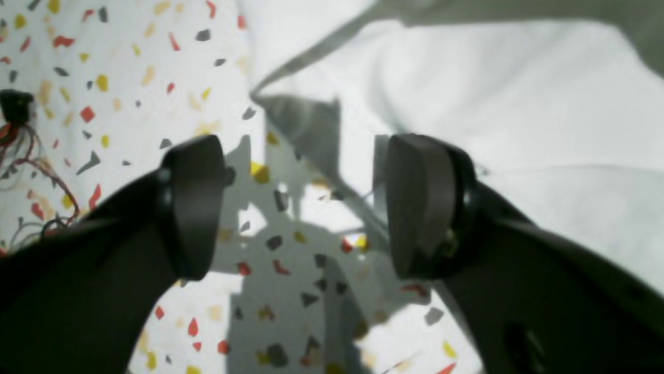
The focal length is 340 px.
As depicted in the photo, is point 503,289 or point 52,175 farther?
point 52,175

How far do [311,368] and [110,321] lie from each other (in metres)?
0.160

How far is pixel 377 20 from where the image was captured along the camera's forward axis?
0.176 meters

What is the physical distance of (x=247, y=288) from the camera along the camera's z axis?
0.208 m

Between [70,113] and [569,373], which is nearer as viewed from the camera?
[569,373]

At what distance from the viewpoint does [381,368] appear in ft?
0.613

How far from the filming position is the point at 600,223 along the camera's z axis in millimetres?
155

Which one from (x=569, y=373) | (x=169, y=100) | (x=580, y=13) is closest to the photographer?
(x=569, y=373)

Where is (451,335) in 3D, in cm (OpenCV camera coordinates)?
(6.0, 7.5, 17.6)

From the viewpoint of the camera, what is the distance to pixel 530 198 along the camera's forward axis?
16.3 cm

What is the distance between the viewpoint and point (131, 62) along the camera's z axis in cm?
21.8

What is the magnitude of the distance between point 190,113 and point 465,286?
190mm

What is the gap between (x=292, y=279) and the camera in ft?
0.653

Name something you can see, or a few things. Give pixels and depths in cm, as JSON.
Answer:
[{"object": "speckled bench", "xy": [125, 50], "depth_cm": 21.8}]

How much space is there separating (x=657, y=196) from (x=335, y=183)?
0.463ft

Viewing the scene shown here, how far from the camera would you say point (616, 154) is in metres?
0.152

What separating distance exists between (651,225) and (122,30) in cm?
30.9

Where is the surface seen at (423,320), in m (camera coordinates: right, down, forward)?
(0.047, 0.069, 0.179)
